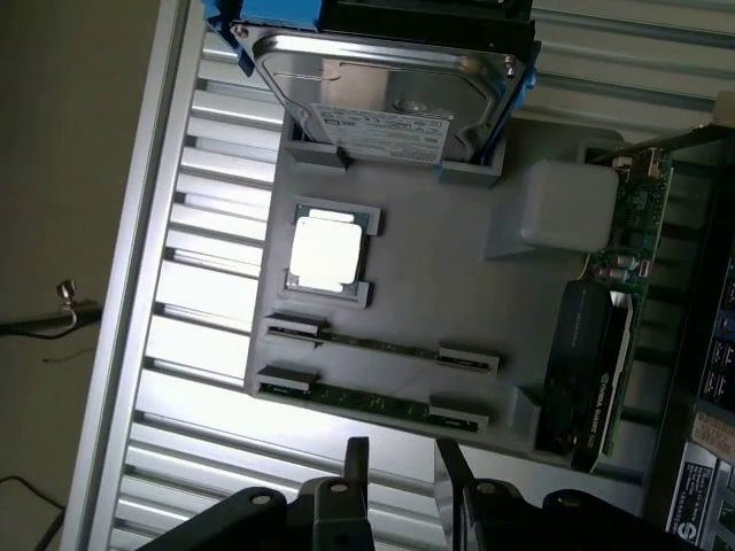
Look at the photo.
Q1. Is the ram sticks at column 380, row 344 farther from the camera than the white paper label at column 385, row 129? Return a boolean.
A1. True

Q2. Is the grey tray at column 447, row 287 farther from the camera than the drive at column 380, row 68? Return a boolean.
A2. True

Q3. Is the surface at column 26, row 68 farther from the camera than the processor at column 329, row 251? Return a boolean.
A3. True

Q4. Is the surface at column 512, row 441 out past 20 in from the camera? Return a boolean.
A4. False

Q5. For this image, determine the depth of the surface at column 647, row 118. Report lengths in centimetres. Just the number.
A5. 28.4

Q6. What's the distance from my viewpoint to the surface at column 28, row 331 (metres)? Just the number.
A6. 0.428

